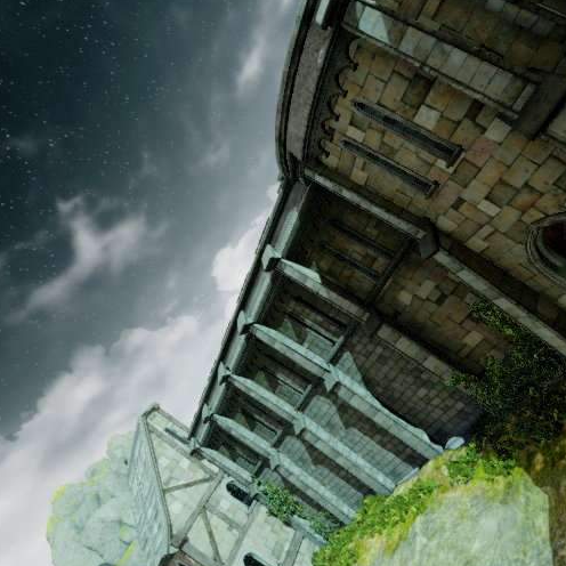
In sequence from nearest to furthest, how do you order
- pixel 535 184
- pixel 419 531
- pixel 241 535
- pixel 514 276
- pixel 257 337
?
pixel 535 184 < pixel 514 276 < pixel 419 531 < pixel 257 337 < pixel 241 535

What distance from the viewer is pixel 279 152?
10151 mm

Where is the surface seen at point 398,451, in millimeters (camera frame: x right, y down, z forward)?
(5039, 7248, 15440)

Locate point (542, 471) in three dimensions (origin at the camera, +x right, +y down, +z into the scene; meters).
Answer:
(6.66, 4.82, 8.95)

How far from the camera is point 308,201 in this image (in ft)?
40.2

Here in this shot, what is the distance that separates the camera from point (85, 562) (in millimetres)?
31825

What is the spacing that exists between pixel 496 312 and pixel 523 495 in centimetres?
497

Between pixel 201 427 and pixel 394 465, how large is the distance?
11369 mm

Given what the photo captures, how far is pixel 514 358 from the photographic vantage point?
11129 mm

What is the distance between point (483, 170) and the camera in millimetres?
7584

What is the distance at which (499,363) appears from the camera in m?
11.8

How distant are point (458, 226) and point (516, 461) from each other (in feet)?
22.9

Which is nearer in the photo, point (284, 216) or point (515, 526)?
point (515, 526)

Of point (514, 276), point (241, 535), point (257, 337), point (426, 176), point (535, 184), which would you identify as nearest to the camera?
point (535, 184)

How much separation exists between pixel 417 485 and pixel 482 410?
12.5ft

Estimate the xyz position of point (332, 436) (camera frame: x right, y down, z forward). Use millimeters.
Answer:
(2402, 7248, 17116)

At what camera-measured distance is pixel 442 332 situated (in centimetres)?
1234

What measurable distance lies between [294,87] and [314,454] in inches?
652

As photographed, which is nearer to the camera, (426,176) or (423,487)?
(426,176)

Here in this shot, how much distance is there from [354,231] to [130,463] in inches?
945

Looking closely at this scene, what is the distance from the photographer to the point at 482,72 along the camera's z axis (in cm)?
651

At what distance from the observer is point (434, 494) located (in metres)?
12.5
